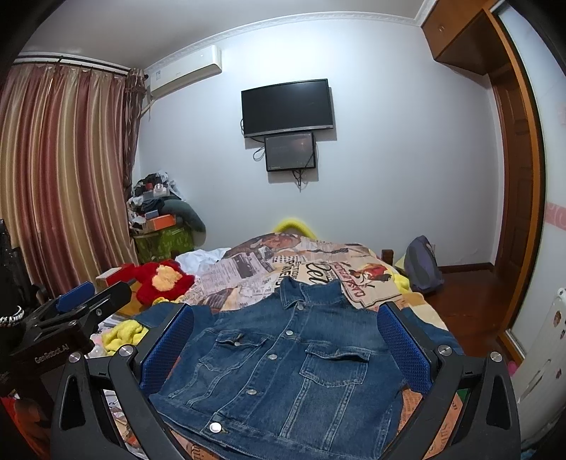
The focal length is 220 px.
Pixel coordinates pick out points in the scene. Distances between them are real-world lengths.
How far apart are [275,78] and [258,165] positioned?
83.1cm

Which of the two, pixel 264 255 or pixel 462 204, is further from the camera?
pixel 462 204

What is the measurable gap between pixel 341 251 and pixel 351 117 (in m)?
1.191

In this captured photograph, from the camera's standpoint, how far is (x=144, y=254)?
1.735m

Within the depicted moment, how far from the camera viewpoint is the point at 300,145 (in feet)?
5.270

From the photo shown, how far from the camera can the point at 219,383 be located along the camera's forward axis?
321 mm

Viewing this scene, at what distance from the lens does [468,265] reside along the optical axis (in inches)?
64.22

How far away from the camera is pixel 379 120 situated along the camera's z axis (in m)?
1.474

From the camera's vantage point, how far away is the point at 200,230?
2021 millimetres

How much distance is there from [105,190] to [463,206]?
3303 mm

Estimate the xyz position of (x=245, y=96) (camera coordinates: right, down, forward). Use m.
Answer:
(-0.345, -1.225, 1.568)

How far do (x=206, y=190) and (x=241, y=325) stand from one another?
1.695m

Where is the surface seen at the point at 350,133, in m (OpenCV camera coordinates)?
(0.524, -0.851, 1.566)

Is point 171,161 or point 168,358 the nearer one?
point 168,358

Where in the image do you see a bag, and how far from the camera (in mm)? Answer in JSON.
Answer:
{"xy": [421, 265], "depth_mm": 1485}

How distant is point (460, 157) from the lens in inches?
54.32

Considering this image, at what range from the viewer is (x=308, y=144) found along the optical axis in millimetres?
1593

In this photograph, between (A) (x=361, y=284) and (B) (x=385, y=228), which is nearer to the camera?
(A) (x=361, y=284)
